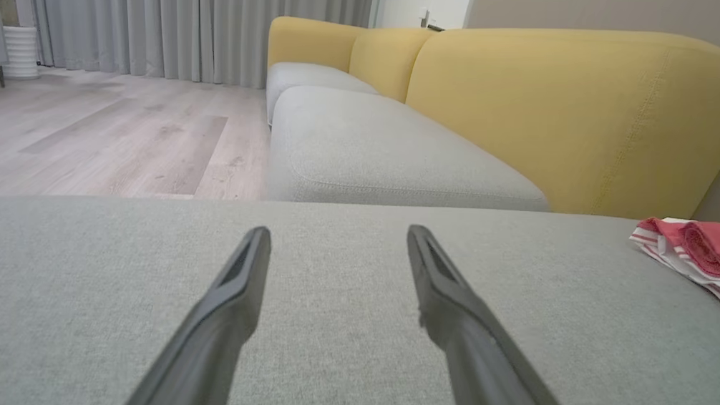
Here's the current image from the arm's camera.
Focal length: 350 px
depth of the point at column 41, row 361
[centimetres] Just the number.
17.2
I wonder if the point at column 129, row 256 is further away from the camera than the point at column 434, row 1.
No.
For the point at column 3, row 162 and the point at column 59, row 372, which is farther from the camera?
point at column 3, row 162
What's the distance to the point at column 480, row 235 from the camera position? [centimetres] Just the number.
39.9
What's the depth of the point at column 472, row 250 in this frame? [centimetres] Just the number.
36.2
